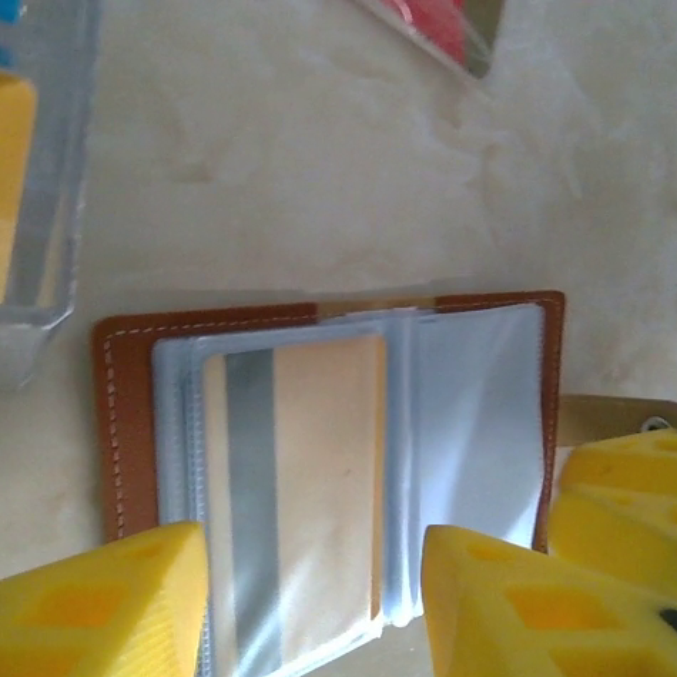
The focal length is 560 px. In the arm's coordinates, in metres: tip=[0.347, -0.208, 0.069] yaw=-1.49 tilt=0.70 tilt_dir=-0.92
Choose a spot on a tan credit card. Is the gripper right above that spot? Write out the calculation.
Tan credit card: at (308, 485)
Going straight down, the gripper lands at: (205, 479)
Offset right in the image: about 0.029 m
Offset up in the image: about -0.007 m
Image right, in the arm's axes = (cos(yaw), sin(yaw)) = (cos(-1.49), sin(-1.49)) = (0.081, -0.997)
Image up, in the arm's axes = (-sin(yaw), cos(yaw)) = (0.997, 0.081)
Move = offset right * image right + offset up * image up = 0.029 * (0.081, -0.997) + (-0.007) * (0.997, 0.081) = (-0.005, -0.029) m
Goal = tip + move = (0.347, -0.208) + (-0.005, -0.029) = (0.342, -0.237) m
Length of the move = sqrt((-0.005)^2 + (-0.029)^2) = 0.029 m
Lined up (within 0.02 m)? 0.029 >= 0.02, so no
